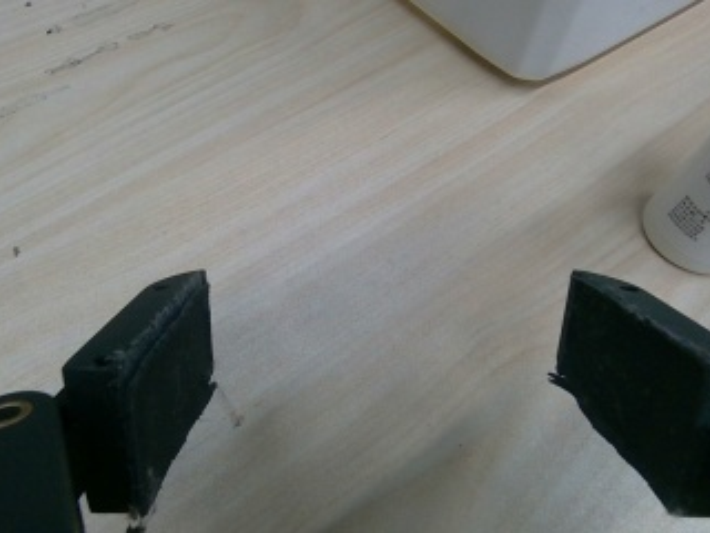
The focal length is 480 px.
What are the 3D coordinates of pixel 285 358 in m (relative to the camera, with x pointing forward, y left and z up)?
(0.128, 0.019, -0.025)

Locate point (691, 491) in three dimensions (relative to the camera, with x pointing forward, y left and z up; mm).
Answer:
(69, -48, -32)

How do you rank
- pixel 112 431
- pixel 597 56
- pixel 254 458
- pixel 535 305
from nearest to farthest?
pixel 112 431 < pixel 254 458 < pixel 535 305 < pixel 597 56

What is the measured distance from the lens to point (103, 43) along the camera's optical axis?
0.617 ft

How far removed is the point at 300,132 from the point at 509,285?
87 mm

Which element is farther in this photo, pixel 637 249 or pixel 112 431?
pixel 637 249

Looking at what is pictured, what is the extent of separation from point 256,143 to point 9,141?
0.086m

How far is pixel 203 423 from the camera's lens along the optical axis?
119 millimetres

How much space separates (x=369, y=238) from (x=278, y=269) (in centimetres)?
2.9

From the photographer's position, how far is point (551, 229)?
0.495ft

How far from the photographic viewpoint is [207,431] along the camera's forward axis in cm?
11.8

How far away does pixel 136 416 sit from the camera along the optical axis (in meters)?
0.066

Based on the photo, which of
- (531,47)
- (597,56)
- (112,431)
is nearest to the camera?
(112,431)

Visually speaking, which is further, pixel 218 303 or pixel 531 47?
pixel 531 47

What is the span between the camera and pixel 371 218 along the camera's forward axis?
0.151 metres

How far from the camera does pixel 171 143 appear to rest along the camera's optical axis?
6.44 inches

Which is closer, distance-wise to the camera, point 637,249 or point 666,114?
point 637,249

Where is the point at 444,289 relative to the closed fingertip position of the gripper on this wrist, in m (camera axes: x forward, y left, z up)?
(0.027, -0.018, 0.000)

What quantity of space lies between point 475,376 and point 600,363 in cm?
4.5

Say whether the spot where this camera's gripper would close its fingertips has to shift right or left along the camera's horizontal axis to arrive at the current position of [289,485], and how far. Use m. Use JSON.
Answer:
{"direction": "left", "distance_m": 0.023}

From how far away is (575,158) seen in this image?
16.5 centimetres

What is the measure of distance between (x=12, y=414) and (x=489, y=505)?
3.90 inches

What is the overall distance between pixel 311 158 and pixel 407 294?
0.058 meters

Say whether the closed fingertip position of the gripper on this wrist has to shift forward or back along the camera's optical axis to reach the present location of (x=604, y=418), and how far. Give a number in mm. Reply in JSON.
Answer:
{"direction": "back", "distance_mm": 28}

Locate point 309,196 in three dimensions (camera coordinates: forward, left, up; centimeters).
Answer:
(15.4, 1.5, 2.2)

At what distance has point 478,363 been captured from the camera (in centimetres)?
12.9

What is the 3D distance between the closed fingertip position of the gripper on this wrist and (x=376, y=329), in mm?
23
